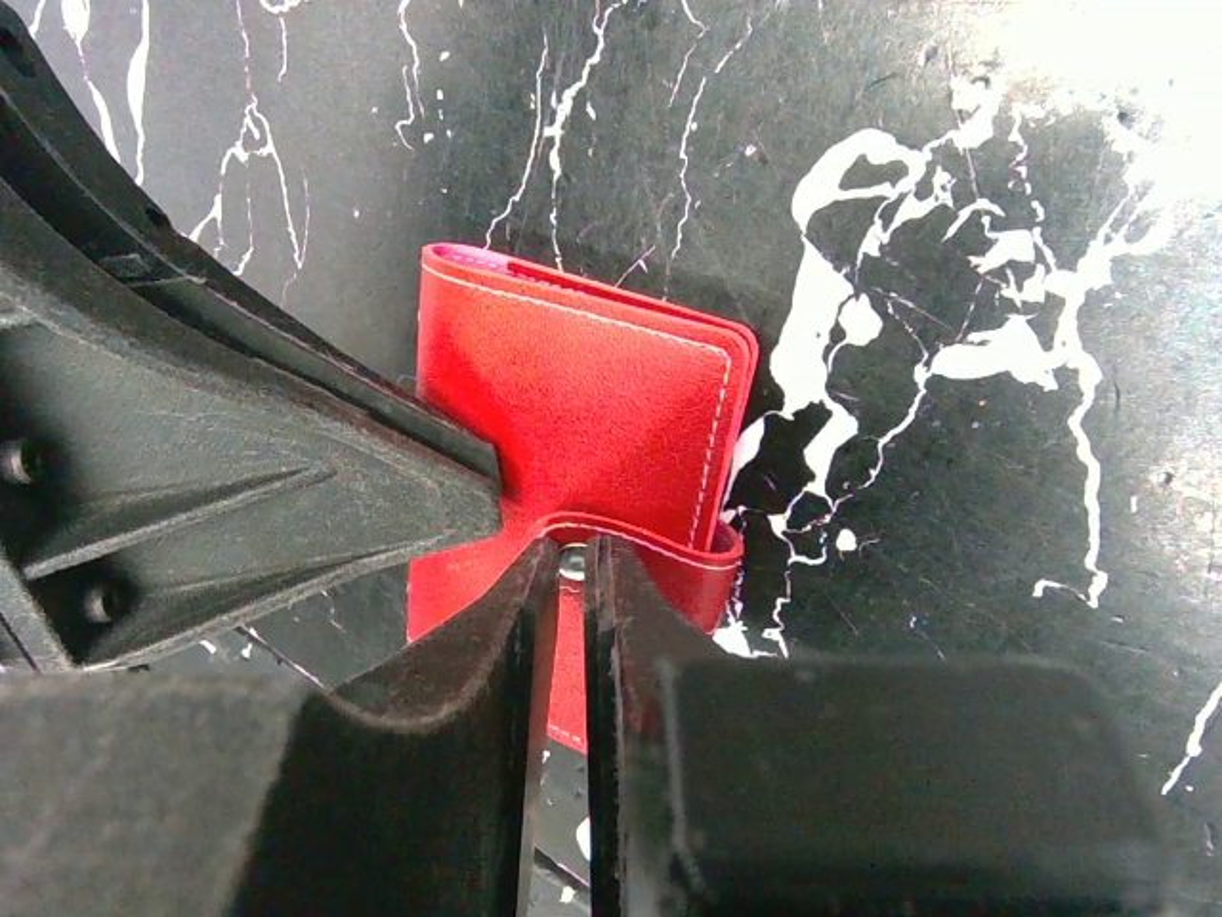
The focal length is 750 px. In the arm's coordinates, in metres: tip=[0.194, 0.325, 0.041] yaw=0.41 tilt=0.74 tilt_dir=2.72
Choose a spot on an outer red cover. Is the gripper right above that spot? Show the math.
Outer red cover: at (604, 392)
Spot straight below the gripper: (579, 544)
Error right in the image ≈ 0.001 m
Error up in the image ≈ 0.031 m
Image right, in the arm's axes = (cos(yaw), sin(yaw)) = (cos(0.41), sin(0.41)) = (0.917, 0.399)
Image up, in the arm's axes = (-sin(yaw), cos(yaw)) = (-0.399, 0.917)
Move = error right × image right + error up × image up = 0.001 × (0.917, 0.399) + 0.031 × (-0.399, 0.917) = (-0.011, 0.029) m
Goal = tip + move = (0.194, 0.325) + (-0.011, 0.029) = (0.183, 0.354) m
Length of the move = √((-0.011)² + 0.029²) = 0.031 m
Lined up (within 0.02 m)? 0.031 ≥ 0.02, so no
